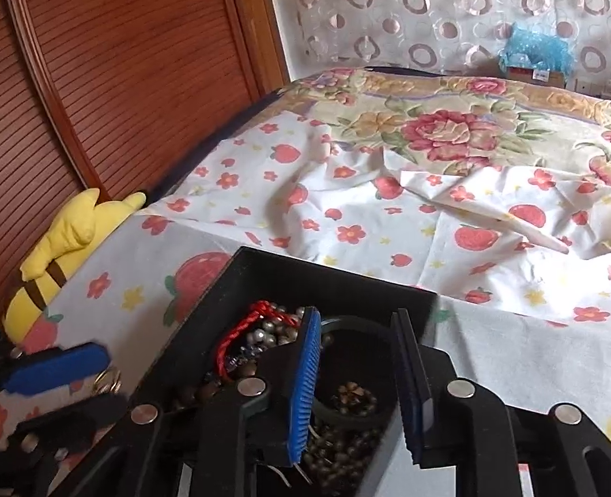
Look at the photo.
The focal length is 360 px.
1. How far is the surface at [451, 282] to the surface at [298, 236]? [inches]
About 10.8 in.
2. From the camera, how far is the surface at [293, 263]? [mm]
About 203 mm.
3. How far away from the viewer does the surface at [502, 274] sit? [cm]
About 43.0 cm.
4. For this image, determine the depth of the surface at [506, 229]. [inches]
About 21.7 in.
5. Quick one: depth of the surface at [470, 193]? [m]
About 0.652 m.
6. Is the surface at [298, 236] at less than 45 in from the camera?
Yes.
